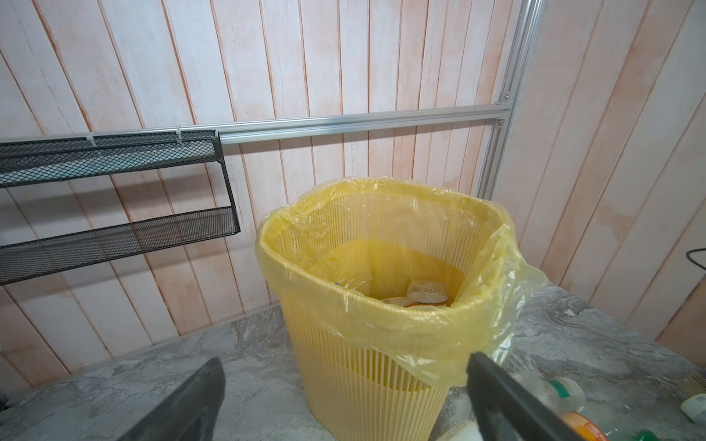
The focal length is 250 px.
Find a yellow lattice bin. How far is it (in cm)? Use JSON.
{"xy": [366, 236], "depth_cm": 43.0}
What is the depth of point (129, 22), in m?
0.347
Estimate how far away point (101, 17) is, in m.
0.333
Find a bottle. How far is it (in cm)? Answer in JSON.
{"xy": [560, 394], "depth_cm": 36.0}
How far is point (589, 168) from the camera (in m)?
0.563
